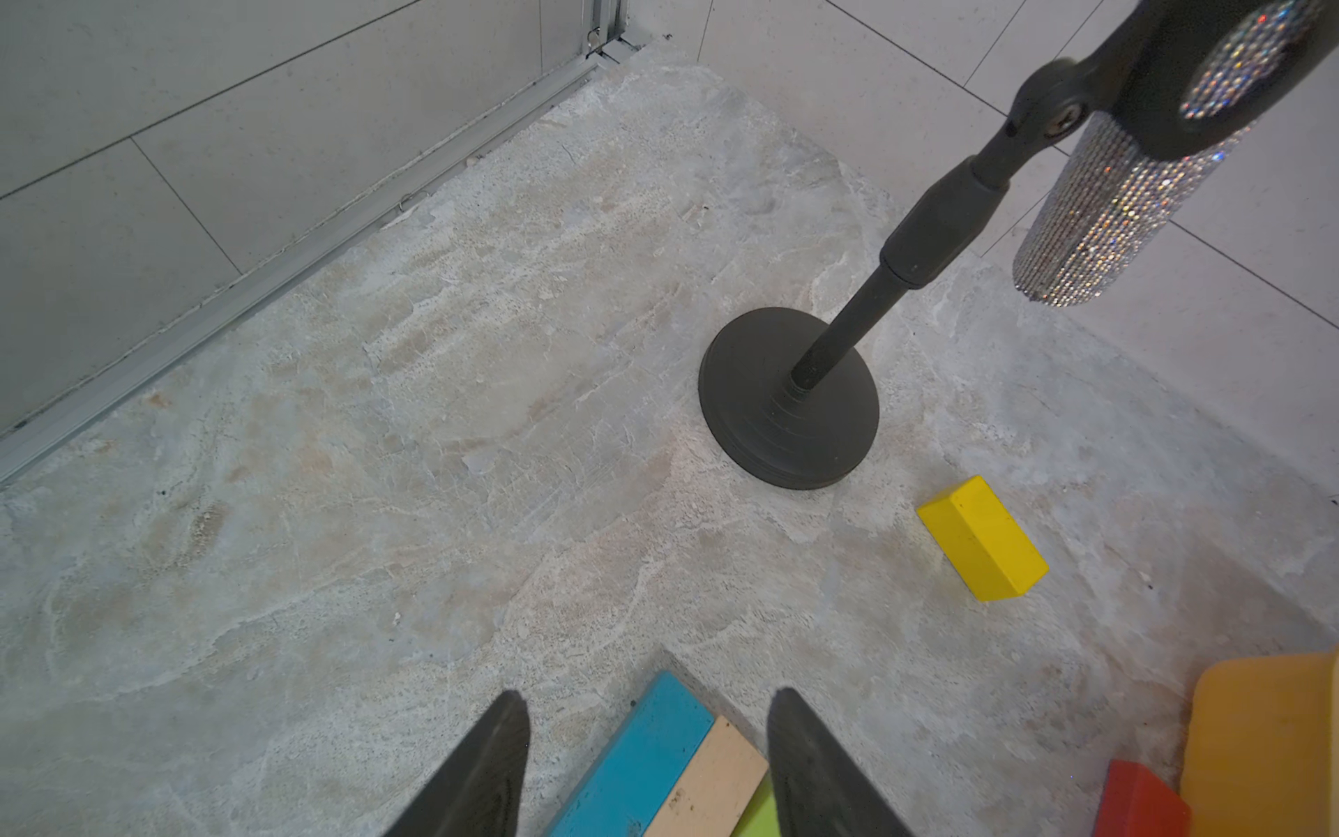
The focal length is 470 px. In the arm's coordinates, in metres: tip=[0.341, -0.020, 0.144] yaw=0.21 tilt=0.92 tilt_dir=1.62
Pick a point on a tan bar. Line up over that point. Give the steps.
Tan bar: at (714, 785)
Spot straight below the gripper: (589, 685)
Offset right in the picture ≈ 0.053 m
Offset up in the picture ≈ -0.035 m
Picture right, in the arm's axes = (cos(yaw), sin(yaw)) = (cos(0.21), sin(0.21)) = (0.978, 0.208)
Picture up, in the arm's axes = (-sin(yaw), cos(yaw)) = (-0.208, 0.978)
Move = offset right × picture right + offset up × picture up = 0.053 × (0.978, 0.208) + (-0.035) × (-0.208, 0.978) = (0.059, -0.023) m
Goal = tip + move = (0.341, -0.020) + (0.059, -0.023) = (0.400, -0.043) m
Length of the move = √(0.059² + (-0.023)²) = 0.063 m
Already lined up (within 0.02 m)? 0.063 ≥ 0.02, so no
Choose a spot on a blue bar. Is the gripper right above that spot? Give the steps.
Blue bar: at (637, 754)
Spot straight below the gripper: (589, 685)
Offset right in the picture ≈ 0.020 m
Offset up in the picture ≈ -0.024 m
Picture right, in the arm's axes = (cos(yaw), sin(yaw)) = (cos(0.21), sin(0.21)) = (0.978, 0.208)
Picture up, in the arm's axes = (-sin(yaw), cos(yaw)) = (-0.208, 0.978)
Move = offset right × picture right + offset up × picture up = 0.020 × (0.978, 0.208) + (-0.024) × (-0.208, 0.978) = (0.025, -0.019) m
Goal = tip + move = (0.341, -0.020) + (0.025, -0.019) = (0.366, -0.039) m
Length of the move = √(0.025² + (-0.019)²) = 0.031 m
Lined up (within 0.02 m)? 0.031 ≥ 0.02, so no
